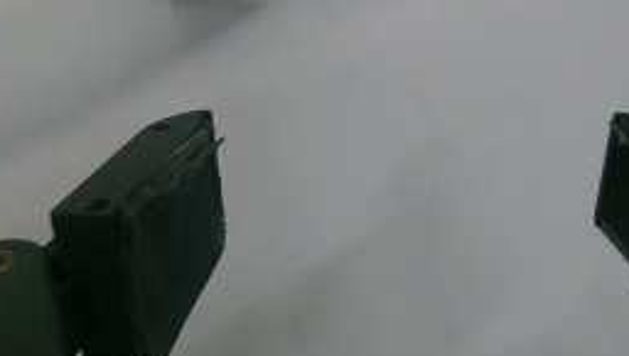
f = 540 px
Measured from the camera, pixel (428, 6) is 22 cm away.
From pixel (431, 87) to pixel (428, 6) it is 5 cm.
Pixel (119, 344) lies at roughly 8 cm from the camera.
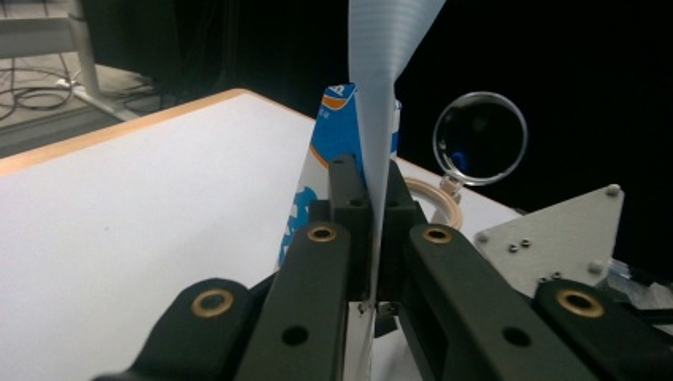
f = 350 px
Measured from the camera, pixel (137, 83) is 201 cm away.
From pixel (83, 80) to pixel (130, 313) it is 193 cm.
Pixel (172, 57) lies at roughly 173 cm from the camera.
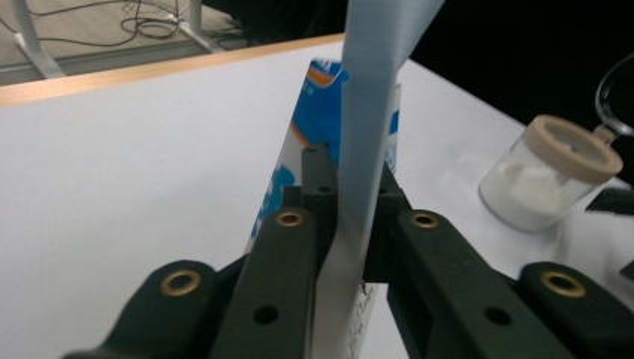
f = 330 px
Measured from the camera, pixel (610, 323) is 5 cm away.
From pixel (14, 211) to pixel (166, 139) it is 12 cm.
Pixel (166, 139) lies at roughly 29 cm from the camera.
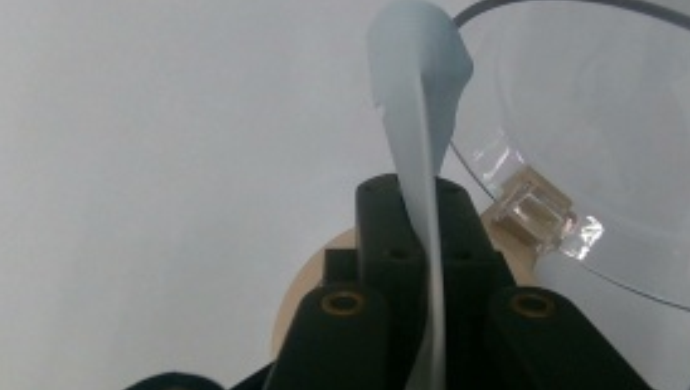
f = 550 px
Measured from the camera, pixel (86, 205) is 26 cm away.
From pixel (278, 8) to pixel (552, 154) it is 18 cm.
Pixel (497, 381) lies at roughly 7 cm from the camera.
